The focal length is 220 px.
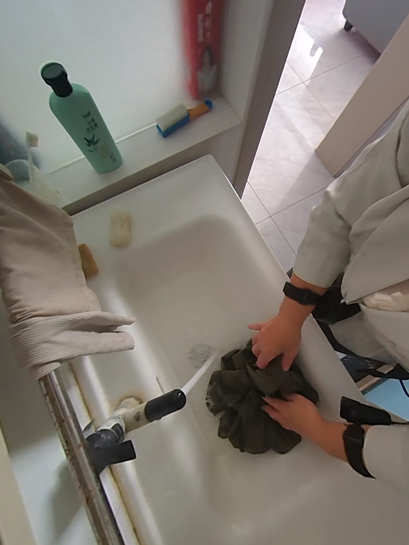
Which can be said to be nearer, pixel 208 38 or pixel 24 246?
pixel 24 246

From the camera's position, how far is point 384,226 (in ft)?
0.69

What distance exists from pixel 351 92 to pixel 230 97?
1.64 m

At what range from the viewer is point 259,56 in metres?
0.42

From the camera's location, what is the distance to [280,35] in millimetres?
397

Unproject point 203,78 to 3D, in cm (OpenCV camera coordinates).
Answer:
(-0.2, -46.6, 52.1)

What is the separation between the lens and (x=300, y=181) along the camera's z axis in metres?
1.50

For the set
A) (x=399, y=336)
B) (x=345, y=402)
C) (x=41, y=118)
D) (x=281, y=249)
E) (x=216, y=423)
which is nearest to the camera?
(x=399, y=336)

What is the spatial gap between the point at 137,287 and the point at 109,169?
0.966 ft

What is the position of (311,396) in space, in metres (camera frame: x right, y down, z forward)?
(0.230, 0.269, 0.470)

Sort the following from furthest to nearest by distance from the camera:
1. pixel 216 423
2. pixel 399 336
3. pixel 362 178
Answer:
1. pixel 216 423
2. pixel 362 178
3. pixel 399 336

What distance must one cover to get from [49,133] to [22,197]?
265 millimetres

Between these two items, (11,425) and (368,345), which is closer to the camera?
(11,425)

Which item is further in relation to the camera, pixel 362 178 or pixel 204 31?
pixel 204 31

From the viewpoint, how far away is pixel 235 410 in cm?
53.6

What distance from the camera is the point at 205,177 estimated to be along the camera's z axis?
53.1 centimetres

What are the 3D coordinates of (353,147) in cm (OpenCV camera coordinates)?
(87.4, -73.5, 127.4)

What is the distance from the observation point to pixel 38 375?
21.3 centimetres

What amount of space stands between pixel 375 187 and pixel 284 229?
120.2cm

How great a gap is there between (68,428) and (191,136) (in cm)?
60.9

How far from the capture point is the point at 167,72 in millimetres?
462

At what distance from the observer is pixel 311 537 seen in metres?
0.41

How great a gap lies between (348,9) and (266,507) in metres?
2.54
